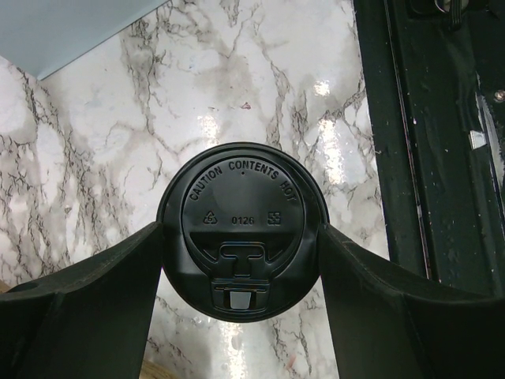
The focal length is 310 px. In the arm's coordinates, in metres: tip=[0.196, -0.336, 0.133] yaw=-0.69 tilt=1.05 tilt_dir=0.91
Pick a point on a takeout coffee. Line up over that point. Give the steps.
Takeout coffee: at (241, 229)
Where the gripper would land: (241, 232)
Offset right in the picture ≈ 0.000 m
Offset up in the picture ≈ 0.001 m
Picture right, in the arm's axes = (cos(yaw), sin(yaw)) = (cos(-0.69), sin(-0.69)) = (0.771, -0.637)
Picture up, in the arm's axes = (-sin(yaw), cos(yaw)) = (0.637, 0.771)
Move = offset right × picture right + offset up × picture up = 0.000 × (0.771, -0.637) + 0.001 × (0.637, 0.771) = (0.001, 0.001) m
Goal = tip + move = (0.196, -0.336) + (0.001, 0.001) = (0.197, -0.335) m
Distance to move = √(0.001² + 0.001²) = 0.001 m
Lined up already (within 0.02 m)? 0.001 < 0.02, so yes
